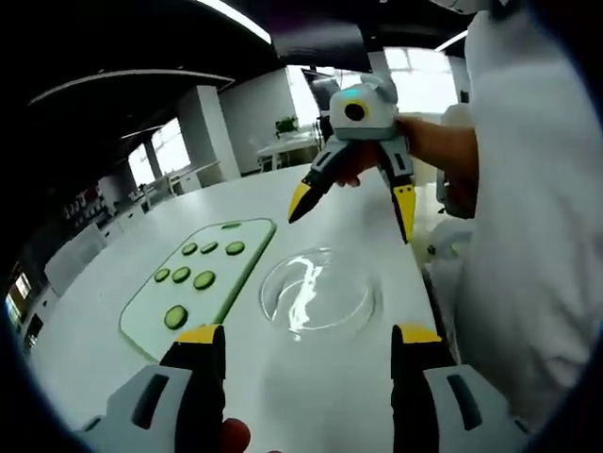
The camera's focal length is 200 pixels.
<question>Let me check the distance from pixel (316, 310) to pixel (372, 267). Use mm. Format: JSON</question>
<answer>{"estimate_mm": 76}</answer>
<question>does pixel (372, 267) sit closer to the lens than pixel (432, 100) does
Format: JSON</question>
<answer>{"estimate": true}</answer>
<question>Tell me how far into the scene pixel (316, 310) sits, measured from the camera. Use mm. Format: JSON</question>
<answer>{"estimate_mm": 168}</answer>
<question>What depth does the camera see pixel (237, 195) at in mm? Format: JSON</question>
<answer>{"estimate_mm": 558}</answer>
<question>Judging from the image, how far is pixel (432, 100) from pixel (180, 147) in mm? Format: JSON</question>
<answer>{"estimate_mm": 6350}</answer>
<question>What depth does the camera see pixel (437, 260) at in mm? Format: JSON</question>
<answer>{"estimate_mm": 321}</answer>
